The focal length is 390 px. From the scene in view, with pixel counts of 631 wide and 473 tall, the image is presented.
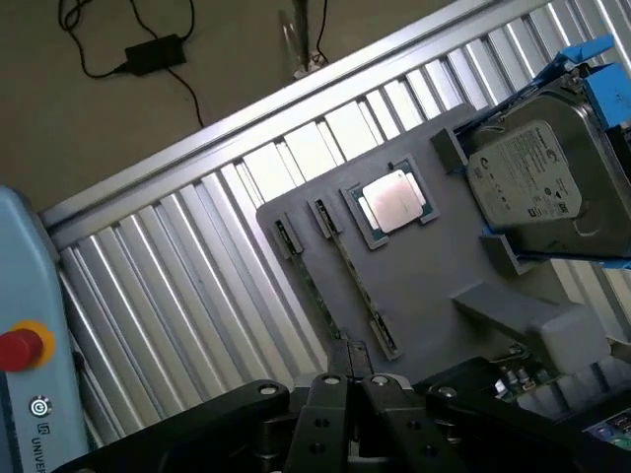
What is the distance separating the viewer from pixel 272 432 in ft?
0.321

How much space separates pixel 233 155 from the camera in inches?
13.27

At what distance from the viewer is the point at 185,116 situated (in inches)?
46.90

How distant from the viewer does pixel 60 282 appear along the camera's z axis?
0.337 m

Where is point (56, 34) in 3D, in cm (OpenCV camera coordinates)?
(-80.6, -64.5, 119.9)

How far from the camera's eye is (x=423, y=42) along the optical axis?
344mm

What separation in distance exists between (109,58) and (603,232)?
1.382 meters

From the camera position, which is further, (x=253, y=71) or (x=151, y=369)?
(x=253, y=71)

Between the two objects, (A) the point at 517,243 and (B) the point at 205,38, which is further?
(B) the point at 205,38

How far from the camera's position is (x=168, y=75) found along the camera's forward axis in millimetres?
1189

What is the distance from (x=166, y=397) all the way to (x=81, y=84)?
121.9 centimetres

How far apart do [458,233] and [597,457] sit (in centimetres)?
26.8

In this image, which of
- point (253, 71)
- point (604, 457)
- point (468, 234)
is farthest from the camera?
point (253, 71)

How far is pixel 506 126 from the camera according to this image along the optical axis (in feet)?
0.785

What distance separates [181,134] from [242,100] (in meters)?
0.215

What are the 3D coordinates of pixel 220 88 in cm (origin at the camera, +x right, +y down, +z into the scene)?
(-28.8, -46.8, 118.1)

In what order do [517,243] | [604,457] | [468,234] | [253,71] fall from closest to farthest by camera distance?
[604,457] → [517,243] → [468,234] → [253,71]

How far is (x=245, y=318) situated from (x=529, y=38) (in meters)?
0.351

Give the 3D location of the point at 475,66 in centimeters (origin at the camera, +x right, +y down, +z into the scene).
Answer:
(14.1, -15.3, 33.8)

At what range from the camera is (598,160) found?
18.6 centimetres

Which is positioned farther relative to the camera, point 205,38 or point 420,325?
point 205,38

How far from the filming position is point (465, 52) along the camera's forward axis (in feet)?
1.112

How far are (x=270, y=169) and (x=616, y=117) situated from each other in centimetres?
24.0
